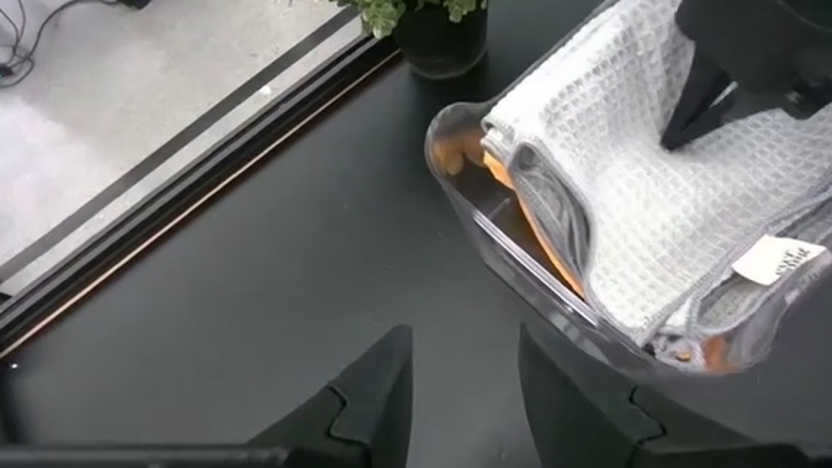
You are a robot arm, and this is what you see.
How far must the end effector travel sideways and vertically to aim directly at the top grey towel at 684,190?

140 mm to the right; 4 mm up

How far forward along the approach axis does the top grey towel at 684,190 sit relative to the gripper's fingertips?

~175 mm

